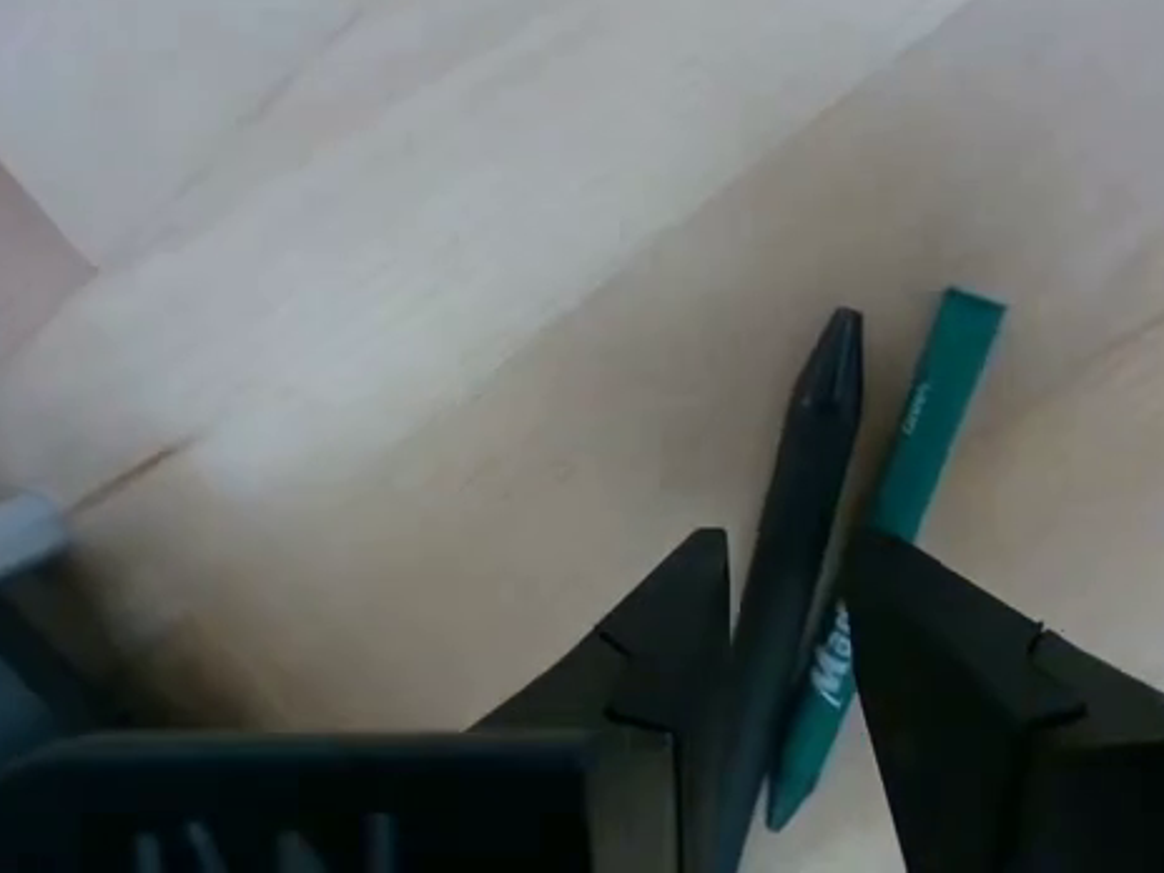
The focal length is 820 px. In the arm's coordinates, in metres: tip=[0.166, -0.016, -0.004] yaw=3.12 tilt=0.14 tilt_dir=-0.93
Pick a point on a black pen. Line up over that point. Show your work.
Black pen: pixel (796, 553)
Where the gripper would land: (782, 563)
Gap right in the picture ≈ 0.002 m
Gap up in the picture ≈ 0.002 m
Picture right, in the arm's axes = (cos(yaw), sin(yaw)) = (cos(3.12), sin(3.12)) = (-1.000, 0.022)
Picture up, in the arm's axes = (-sin(yaw), cos(yaw)) = (-0.022, -1.000)
Move = gap right · picture right + gap up · picture up = 0.002 · (-1.000, 0.022) + 0.002 · (-0.022, -1.000) = (-0.002, -0.002) m
Goal = tip + move = (0.166, -0.016) + (-0.002, -0.002) = (0.164, -0.018) m
Distance to move = √((-0.002)² + (-0.002)²) = 0.003 m
Lined up before the move (within 0.02 m)? 0.003 < 0.02, so yes
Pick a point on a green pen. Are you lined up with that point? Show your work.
Green pen: pixel (926, 447)
Where the gripper would land: (782, 563)
Gap right in the picture ≈ 0.019 m
Gap up in the picture ≈ 0.016 m
Picture right, in the arm's axes = (cos(yaw), sin(yaw)) = (cos(3.12), sin(3.12)) = (-1.000, 0.022)
Picture up, in the arm's axes = (-sin(yaw), cos(yaw)) = (-0.022, -1.000)
Move = gap right · picture right + gap up · picture up = 0.019 · (-1.000, 0.022) + 0.016 · (-0.022, -1.000) = (-0.019, -0.016) m
Goal = tip + move = (0.166, -0.016) + (-0.019, -0.016) = (0.147, -0.032) m
Distance to move = √((-0.019)² + (-0.016)²) = 0.025 m
Lined up (within 0.02 m)? 0.025 ≥ 0.02, so no
